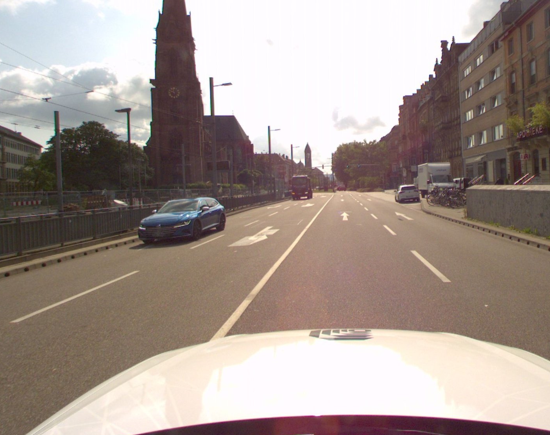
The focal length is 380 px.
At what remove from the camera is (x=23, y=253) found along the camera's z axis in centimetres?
1082

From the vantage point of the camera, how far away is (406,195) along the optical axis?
30.5 m

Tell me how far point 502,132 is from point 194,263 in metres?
36.3

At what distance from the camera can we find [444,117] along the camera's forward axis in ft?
177

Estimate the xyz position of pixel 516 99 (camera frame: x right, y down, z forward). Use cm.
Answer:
(2182, -1044, 3061)

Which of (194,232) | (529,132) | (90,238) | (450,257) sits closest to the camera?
(450,257)

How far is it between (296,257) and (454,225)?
834cm

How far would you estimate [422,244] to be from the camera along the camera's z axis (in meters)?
9.79

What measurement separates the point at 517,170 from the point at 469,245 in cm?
2905

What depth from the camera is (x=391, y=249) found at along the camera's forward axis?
29.9ft

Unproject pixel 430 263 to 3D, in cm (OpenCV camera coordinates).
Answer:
(312, 91, 727)

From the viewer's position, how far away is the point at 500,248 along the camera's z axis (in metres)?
8.58

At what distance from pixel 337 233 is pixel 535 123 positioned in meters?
23.5

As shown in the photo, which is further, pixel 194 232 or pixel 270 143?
pixel 270 143

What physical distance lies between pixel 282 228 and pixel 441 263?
8.64m

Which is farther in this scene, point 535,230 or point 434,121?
point 434,121

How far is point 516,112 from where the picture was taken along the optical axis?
30.7 m

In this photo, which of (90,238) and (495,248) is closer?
(495,248)

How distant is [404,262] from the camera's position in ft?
24.7

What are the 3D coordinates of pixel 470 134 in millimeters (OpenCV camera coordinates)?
(24248, -10016, 43006)

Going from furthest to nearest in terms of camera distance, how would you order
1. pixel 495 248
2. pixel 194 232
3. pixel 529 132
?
pixel 529 132
pixel 194 232
pixel 495 248

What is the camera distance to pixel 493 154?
3673 cm

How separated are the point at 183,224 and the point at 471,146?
4147cm
